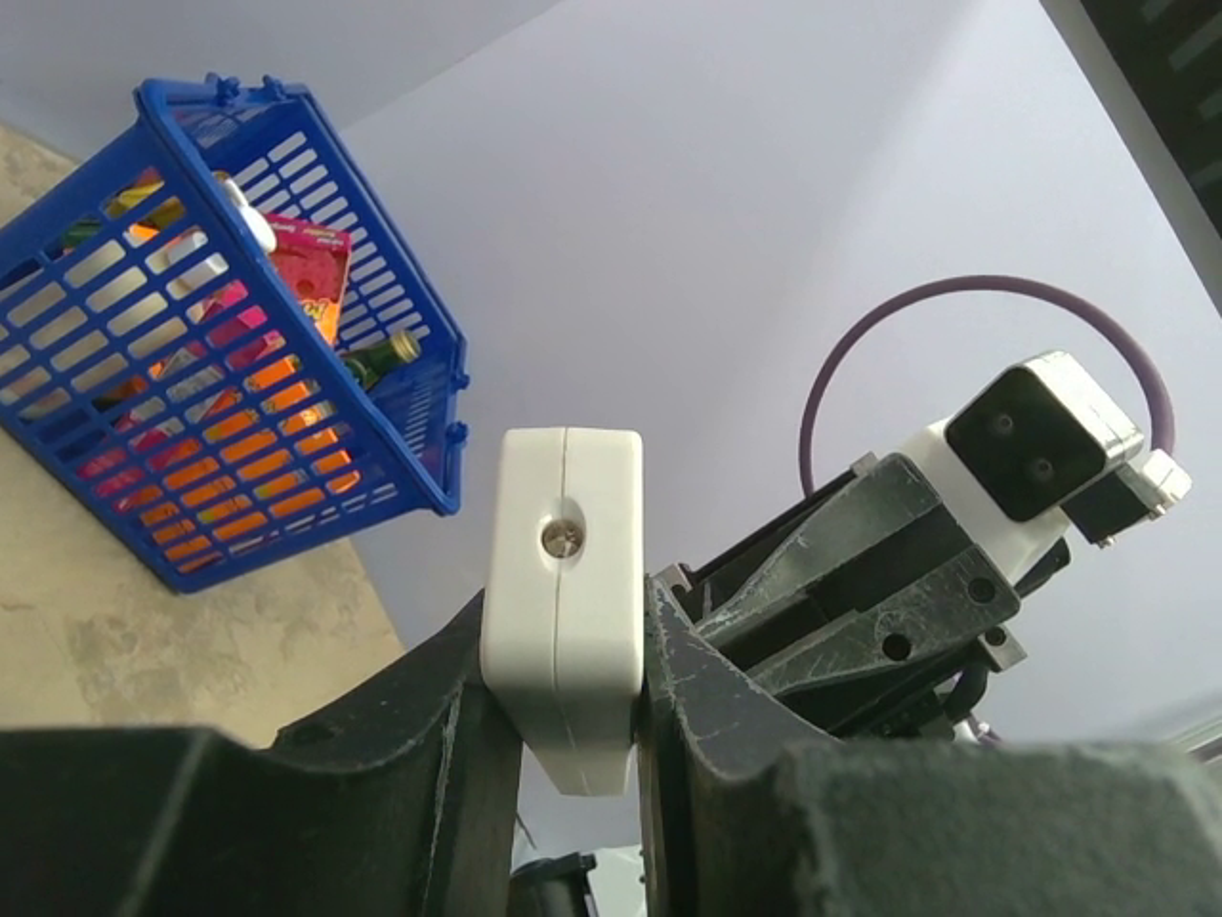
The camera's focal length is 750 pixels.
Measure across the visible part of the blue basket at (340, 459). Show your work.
Actual span ≈ 24.9 cm
Opposite edges: (92, 159), (333, 538)
Apparent span = √((333 - 92)² + (538 - 159)²) = 449 px
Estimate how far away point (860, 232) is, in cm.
79.8
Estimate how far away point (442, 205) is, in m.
0.842
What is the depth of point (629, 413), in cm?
81.8
